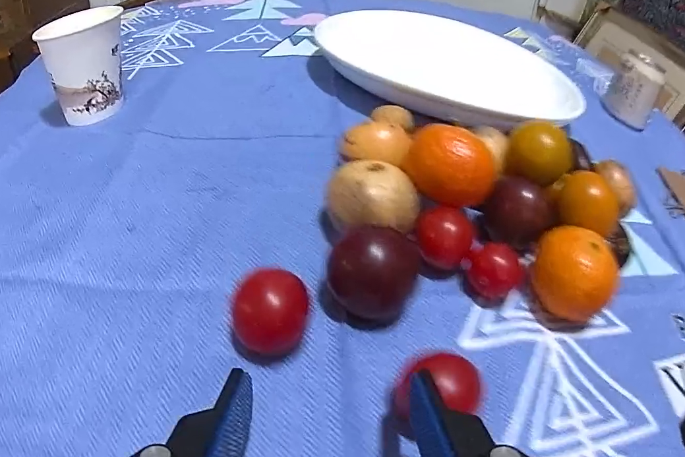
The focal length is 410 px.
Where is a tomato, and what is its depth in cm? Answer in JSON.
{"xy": [270, 301], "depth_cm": 14.3}
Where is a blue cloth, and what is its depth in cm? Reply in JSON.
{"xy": [43, 310], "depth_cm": 15.6}
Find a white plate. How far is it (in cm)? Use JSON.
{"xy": [435, 66], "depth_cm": 35.4}
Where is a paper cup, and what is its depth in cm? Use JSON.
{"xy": [80, 45], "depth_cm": 20.9}
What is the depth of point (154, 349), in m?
0.152
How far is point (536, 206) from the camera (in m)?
0.183
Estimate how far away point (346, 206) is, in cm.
18.2
